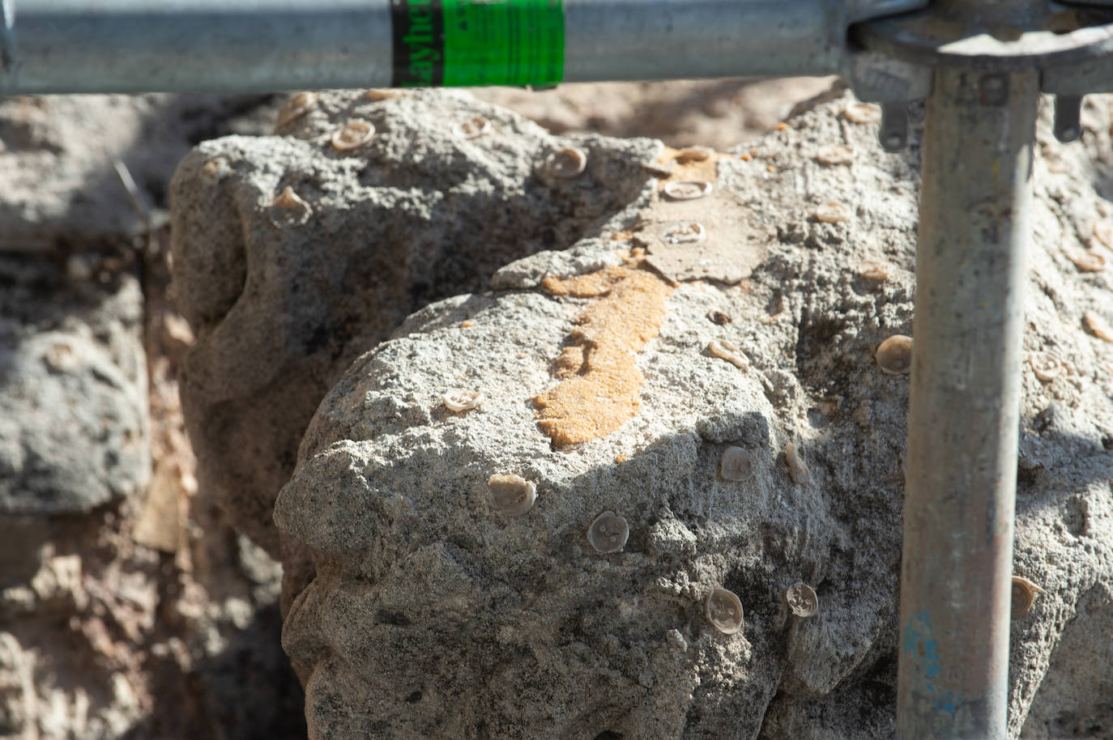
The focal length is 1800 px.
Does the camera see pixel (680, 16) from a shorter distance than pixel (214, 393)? Yes.
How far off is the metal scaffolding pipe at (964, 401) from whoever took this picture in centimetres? 80.8 centimeters.
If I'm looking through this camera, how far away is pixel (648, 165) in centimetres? 106.7 centimeters.
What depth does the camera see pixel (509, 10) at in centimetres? 76.5 centimeters.
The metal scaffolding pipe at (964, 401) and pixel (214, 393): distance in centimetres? 50.4 centimeters.
